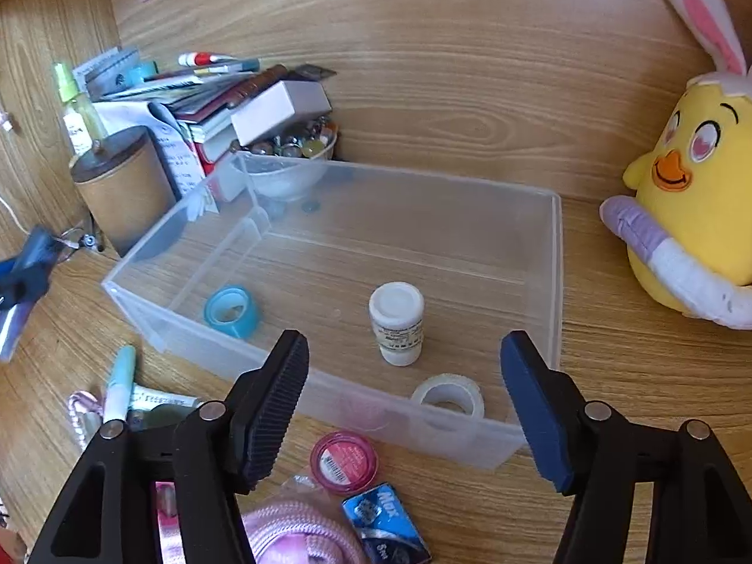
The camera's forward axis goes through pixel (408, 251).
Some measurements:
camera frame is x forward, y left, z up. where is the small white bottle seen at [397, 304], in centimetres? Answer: 19.2, 0.2, -3.0
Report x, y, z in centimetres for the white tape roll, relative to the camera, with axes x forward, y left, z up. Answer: 18.2, -2.3, -7.3
